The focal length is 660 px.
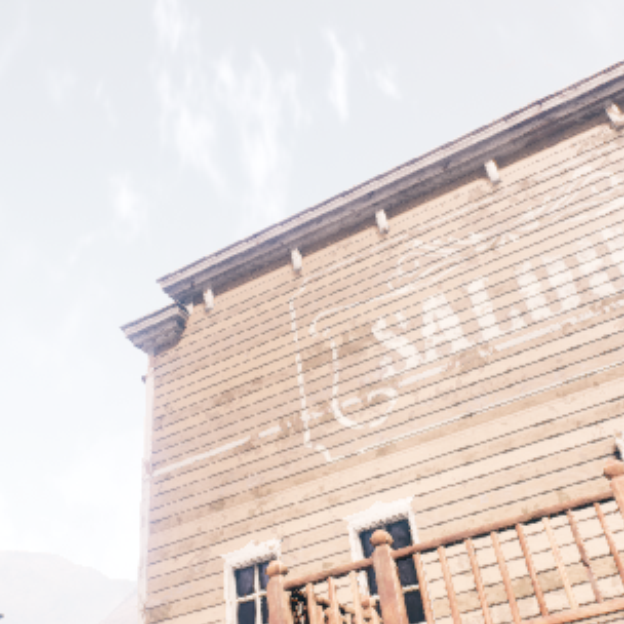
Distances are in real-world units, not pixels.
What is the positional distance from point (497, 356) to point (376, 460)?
224 cm

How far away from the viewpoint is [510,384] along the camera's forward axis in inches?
344

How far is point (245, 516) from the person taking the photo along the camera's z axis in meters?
9.75

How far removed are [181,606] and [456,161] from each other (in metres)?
8.16

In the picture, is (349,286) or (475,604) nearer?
(475,604)

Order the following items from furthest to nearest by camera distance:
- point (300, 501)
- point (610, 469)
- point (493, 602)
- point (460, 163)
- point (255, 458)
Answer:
point (460, 163)
point (255, 458)
point (300, 501)
point (493, 602)
point (610, 469)

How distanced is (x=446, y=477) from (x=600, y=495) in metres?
4.00

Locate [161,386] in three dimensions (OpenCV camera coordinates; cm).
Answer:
(-272, 137, 1202)

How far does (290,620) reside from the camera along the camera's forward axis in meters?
5.40

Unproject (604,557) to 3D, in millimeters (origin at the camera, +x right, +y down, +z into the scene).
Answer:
(3281, 2753, 7214)

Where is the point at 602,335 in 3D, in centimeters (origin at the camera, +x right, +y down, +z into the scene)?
(381, 32, 846)

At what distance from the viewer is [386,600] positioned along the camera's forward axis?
16.4 feet

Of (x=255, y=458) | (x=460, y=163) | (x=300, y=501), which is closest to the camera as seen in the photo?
(x=300, y=501)

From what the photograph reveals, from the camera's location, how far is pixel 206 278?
12581 mm

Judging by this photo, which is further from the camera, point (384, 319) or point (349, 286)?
point (349, 286)

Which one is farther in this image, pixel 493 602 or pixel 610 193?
pixel 610 193

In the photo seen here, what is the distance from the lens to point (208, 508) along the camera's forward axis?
10173 mm

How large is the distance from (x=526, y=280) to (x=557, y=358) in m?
1.35

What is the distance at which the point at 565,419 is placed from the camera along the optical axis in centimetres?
816

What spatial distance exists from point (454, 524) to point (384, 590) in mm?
3424

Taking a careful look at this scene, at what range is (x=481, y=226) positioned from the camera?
10293mm

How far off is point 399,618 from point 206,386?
23.2 ft

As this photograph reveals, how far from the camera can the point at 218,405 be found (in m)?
11.1
